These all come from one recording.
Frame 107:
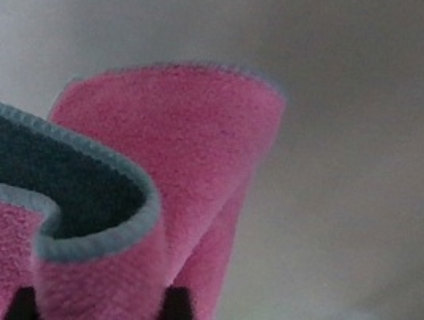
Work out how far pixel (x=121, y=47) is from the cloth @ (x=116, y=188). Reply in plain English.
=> It comes to 0.300 meters.
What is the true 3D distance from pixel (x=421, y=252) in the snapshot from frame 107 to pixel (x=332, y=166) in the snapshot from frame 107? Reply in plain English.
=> roughly 0.143 meters
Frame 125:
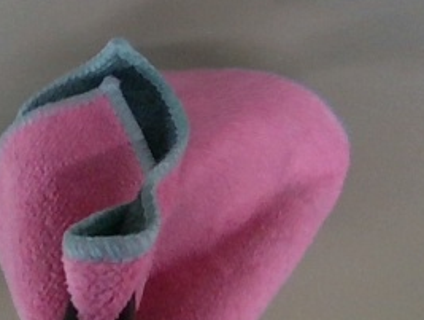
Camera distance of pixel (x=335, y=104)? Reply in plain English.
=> 0.408 meters.
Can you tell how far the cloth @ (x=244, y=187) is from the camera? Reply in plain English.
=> Around 0.211 meters.
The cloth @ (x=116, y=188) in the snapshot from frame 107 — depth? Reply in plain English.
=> Close to 0.171 meters.
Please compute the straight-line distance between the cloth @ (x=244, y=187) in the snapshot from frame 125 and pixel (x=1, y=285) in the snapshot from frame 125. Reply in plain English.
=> approx 0.369 meters
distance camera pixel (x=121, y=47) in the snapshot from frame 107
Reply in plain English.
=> Close to 0.454 meters.
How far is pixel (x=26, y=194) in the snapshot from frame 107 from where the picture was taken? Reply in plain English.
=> Somewhere near 0.166 meters.
